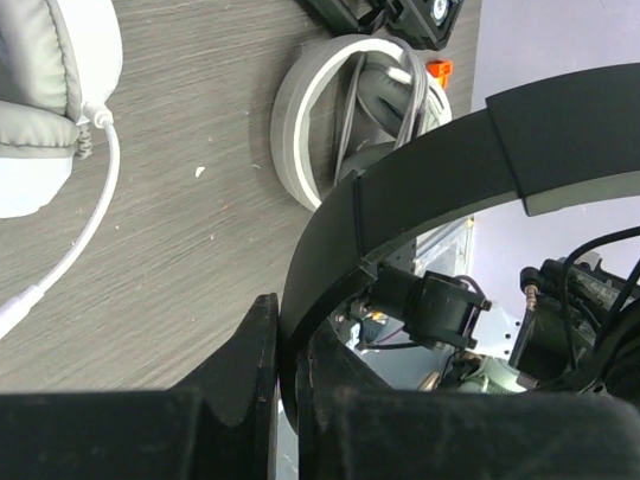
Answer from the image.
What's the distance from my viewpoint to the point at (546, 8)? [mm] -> approximately 698 mm
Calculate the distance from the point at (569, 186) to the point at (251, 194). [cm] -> approximately 41.5 cm
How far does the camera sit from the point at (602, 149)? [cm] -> approximately 7.5 cm
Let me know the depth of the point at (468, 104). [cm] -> approximately 78.4 cm
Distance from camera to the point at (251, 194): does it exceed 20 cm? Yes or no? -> yes
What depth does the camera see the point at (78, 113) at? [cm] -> approximately 24.2 cm
